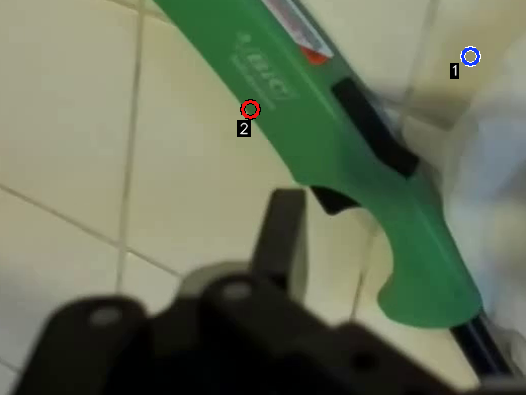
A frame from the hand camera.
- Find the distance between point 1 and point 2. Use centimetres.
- The distance is about 7.5 centimeters.
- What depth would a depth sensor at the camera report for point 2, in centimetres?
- Roughly 24.9 centimeters from the viewpoint.
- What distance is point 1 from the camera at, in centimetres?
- The camera is 22.5 centimeters from point 1.
